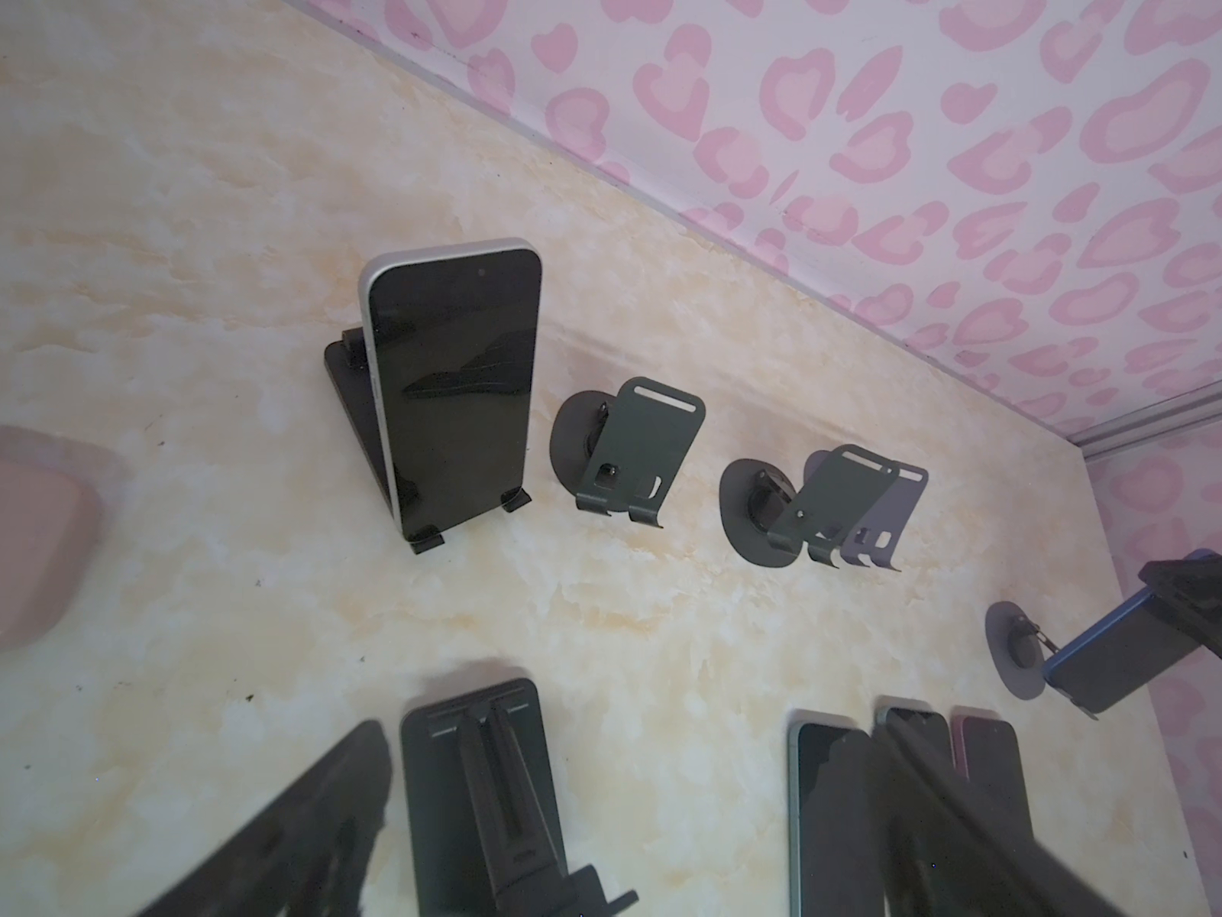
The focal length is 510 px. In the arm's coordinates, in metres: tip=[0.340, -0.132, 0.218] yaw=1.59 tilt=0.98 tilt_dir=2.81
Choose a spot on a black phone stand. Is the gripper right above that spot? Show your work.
Black phone stand: pixel (749, 491)
Spot straight below the gripper: (443, 731)
Gap right in the image ≈ 0.216 m
Gap up in the image ≈ 0.155 m
Image right, in the arm's axes = (cos(yaw), sin(yaw)) = (cos(1.59), sin(1.59)) = (-0.019, 1.000)
Image up, in the arm's axes = (-sin(yaw), cos(yaw)) = (-1.000, -0.019)
Move = gap right × image right + gap up × image up = 0.216 × (-0.019, 1.000) + 0.155 × (-1.000, -0.019) = (-0.159, 0.213) m
Goal = tip + move = (0.340, -0.132) + (-0.159, 0.213) = (0.181, 0.081) m
Distance to move = √((-0.159)² + 0.213²) = 0.266 m
Lined up (within 0.02 m)? 0.266 ≥ 0.02, so no
